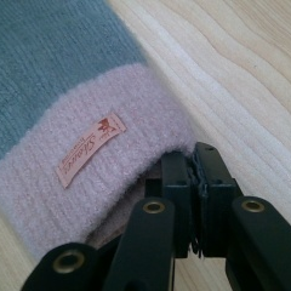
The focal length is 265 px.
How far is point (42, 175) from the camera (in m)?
0.12
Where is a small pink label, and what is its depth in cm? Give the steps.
Position in the image: (90, 148)
Edges: (58, 177), (118, 118)
Size in the image = √((118 - 58)² + (177 - 118)²) = 84 px
Actual size ≈ 3.7 cm
Depth = focal length · actual size / size in the image = 265 · 3.7 / 84 = 11.7 cm
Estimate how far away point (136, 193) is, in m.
0.12
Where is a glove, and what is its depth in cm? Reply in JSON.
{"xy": [40, 103], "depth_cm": 14.1}
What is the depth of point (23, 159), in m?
0.13
